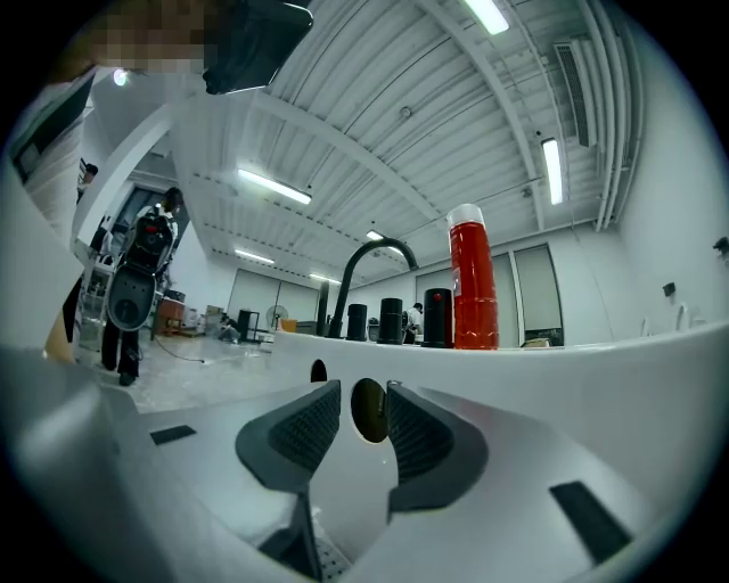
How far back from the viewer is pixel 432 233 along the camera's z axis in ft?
11.66

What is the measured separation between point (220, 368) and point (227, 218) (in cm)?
361.5

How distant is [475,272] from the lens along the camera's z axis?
0.634 ft

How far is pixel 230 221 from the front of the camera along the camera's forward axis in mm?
3482

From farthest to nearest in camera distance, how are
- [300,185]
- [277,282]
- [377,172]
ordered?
1. [277,282]
2. [300,185]
3. [377,172]

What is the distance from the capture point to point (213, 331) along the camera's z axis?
13.502 feet

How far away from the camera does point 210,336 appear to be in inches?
158.69

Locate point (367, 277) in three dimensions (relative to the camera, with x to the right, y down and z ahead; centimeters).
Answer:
(11.3, -57.3, 588.4)

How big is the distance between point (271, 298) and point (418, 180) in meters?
5.83

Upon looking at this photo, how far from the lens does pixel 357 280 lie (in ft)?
19.79

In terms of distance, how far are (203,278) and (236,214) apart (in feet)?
10.34

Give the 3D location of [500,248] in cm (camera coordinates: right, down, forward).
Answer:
(316.0, -104.8, 331.8)

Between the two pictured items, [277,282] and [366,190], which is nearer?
[366,190]

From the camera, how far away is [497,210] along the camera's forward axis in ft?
8.28

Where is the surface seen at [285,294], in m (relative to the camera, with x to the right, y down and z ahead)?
(-2.946, 0.014, 6.129)

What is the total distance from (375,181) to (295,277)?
16.166 feet

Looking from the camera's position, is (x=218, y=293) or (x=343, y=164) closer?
(x=343, y=164)

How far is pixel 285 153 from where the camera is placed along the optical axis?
1959mm

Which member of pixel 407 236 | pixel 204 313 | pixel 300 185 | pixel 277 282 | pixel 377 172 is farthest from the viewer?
pixel 277 282

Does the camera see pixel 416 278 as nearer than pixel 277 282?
Yes

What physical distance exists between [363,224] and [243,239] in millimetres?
3531

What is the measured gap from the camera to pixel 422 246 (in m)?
4.11

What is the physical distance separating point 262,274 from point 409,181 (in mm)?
5787
